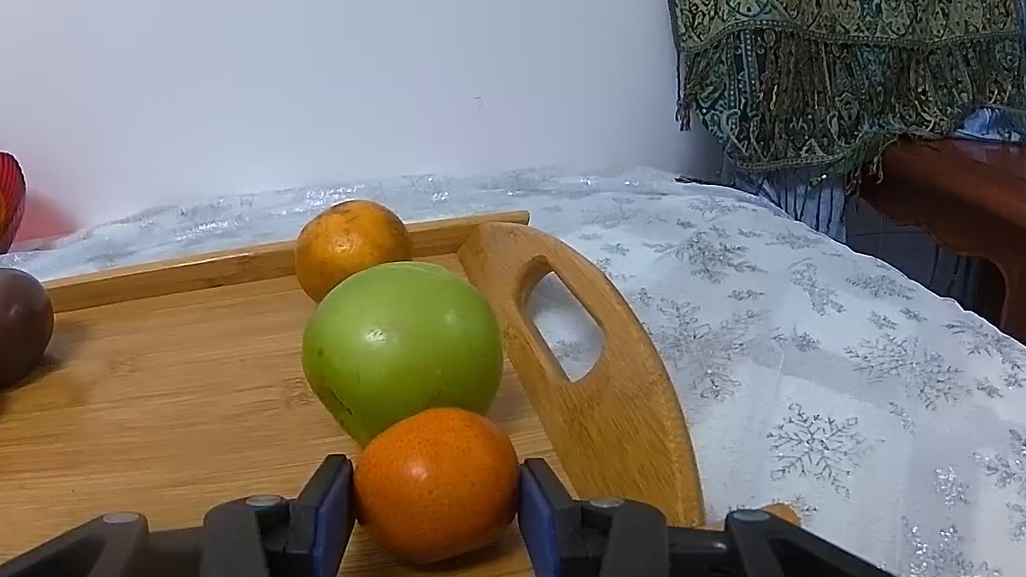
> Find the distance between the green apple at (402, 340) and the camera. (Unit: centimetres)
about 17.5 centimetres
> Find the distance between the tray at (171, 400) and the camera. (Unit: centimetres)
about 24.4 centimetres
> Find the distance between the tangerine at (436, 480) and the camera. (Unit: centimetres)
about 12.5 centimetres
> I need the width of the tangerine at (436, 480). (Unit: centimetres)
about 3.5 centimetres
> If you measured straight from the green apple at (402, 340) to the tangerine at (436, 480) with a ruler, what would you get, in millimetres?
about 57 millimetres
